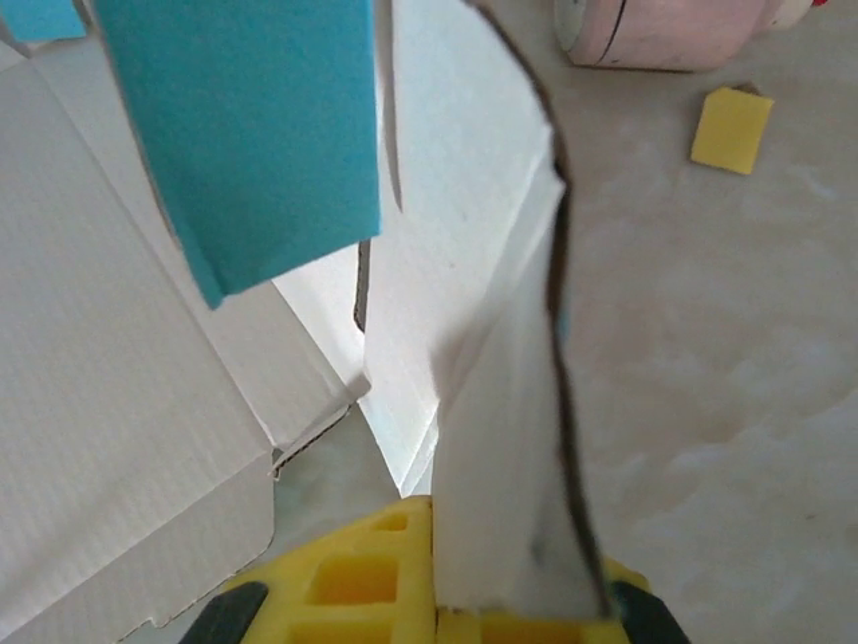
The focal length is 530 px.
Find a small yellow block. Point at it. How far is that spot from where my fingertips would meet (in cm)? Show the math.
Where the fingertips would meet: at (432, 527), depth ≈ 9.3 cm
Small yellow block: at (733, 130), depth ≈ 19.5 cm
Ahead = object depth − fingertip depth = 19.5 − 9.3 = 10.2 cm
Right of the fingertips ≈ 11.3 cm
Down from the fingertips ≈ -10.9 cm
Straight-line distance = √(ahead² + right² + down²) = √(10.2² + 11.3² + (-10.9)²) = 18.7 cm
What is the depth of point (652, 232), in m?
0.189
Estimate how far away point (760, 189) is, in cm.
19.6
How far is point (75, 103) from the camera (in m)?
0.202
